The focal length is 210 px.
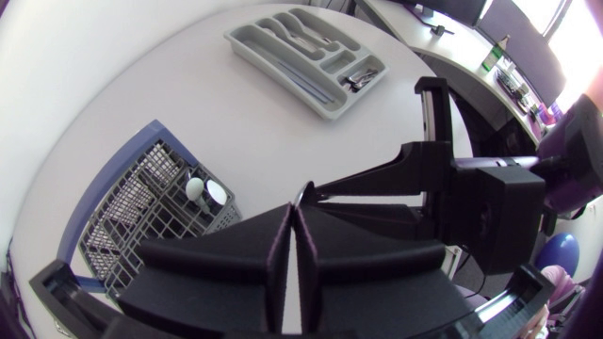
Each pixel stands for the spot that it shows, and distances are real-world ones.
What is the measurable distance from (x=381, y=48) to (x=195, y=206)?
701mm

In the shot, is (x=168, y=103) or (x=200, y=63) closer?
(x=168, y=103)

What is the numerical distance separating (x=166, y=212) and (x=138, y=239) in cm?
5.1

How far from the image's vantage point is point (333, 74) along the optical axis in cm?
44.7

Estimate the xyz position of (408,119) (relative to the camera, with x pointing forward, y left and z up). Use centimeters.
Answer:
(47.3, -28.9, 8.6)

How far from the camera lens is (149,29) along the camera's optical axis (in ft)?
1.519

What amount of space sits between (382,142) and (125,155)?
0.440 m

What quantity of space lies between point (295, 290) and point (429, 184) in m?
0.276

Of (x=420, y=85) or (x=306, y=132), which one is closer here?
(x=420, y=85)

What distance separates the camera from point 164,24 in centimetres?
49.9

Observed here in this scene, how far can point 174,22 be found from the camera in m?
0.526

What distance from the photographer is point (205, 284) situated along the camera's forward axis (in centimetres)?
3.7

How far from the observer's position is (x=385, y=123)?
17.92 inches

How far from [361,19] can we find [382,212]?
56.91 inches

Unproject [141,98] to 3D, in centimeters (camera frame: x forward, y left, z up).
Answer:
(41.8, 37.1, 13.6)

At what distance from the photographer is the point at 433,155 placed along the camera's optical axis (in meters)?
0.104

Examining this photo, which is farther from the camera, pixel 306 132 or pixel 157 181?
pixel 306 132

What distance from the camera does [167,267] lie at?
0.038 meters

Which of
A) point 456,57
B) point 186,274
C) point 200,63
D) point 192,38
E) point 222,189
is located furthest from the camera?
point 456,57

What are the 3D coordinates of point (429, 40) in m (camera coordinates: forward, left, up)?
(0.751, -0.643, 0.531)

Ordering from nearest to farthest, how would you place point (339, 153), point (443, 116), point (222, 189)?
1. point (443, 116)
2. point (222, 189)
3. point (339, 153)

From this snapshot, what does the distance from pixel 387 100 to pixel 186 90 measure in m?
0.492

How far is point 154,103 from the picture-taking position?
0.416 m
